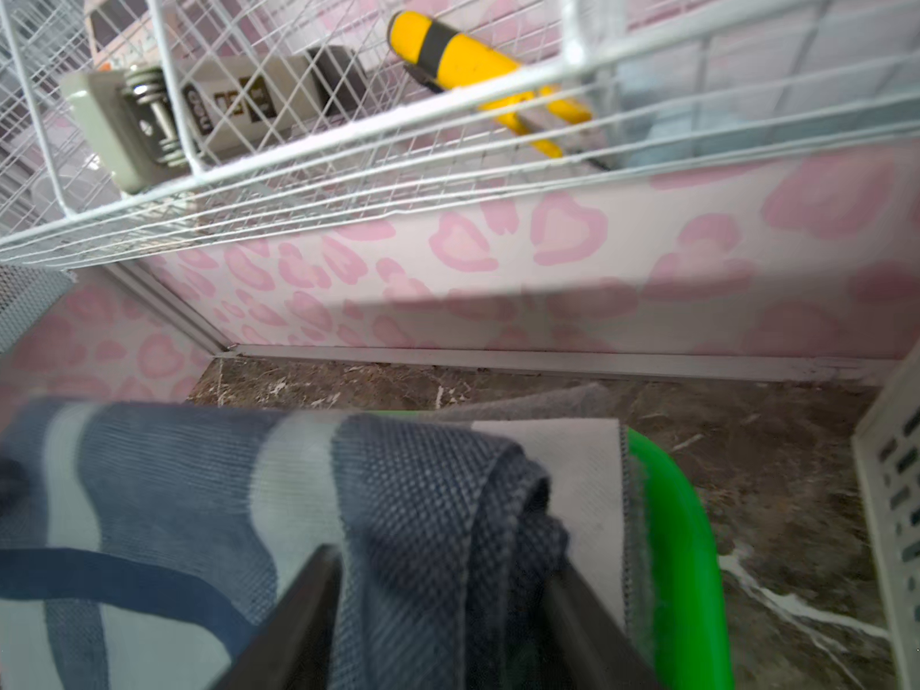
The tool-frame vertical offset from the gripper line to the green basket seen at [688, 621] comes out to 3.3 inches down.
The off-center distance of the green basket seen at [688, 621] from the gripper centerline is 4.3 inches right.
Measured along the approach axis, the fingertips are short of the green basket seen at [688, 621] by 1.4 inches.
